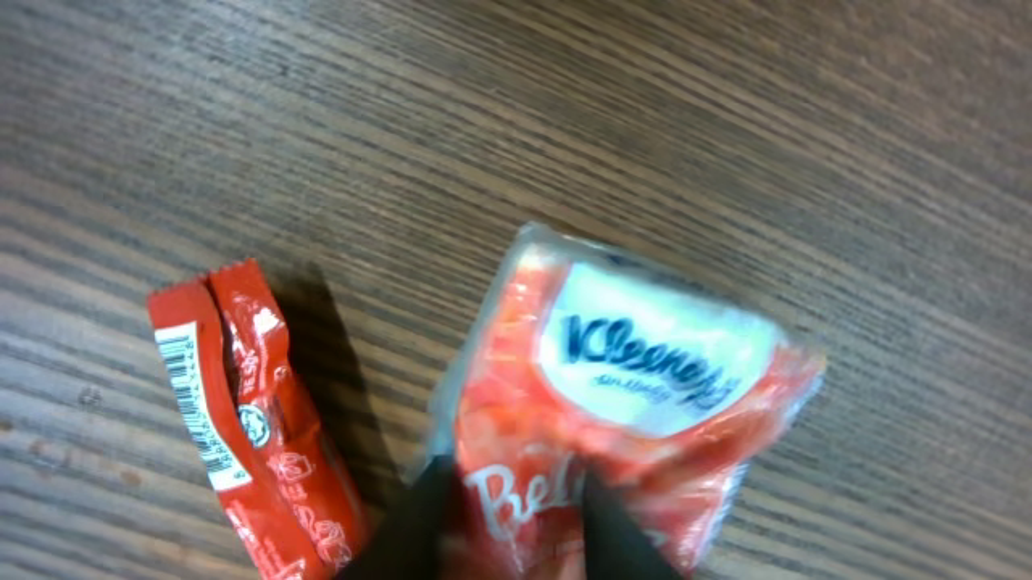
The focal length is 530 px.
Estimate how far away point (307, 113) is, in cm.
9.7
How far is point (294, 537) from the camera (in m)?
0.102
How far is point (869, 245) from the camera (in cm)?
10.7
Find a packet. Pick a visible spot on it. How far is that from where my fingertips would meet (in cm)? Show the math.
Where the fingertips would meet: at (509, 480), depth ≈ 9.5 cm
Packet: at (281, 480), depth ≈ 9.9 cm
Ahead = object depth - fingertip depth = 9.9 - 9.5 = 0.4 cm
Right of the fingertips ≈ -4.3 cm
Down from the fingertips ≈ 0.2 cm
Distance = √(ahead² + right² + down²) = √(0.4² + (-4.3)² + 0.2²) = 4.3 cm
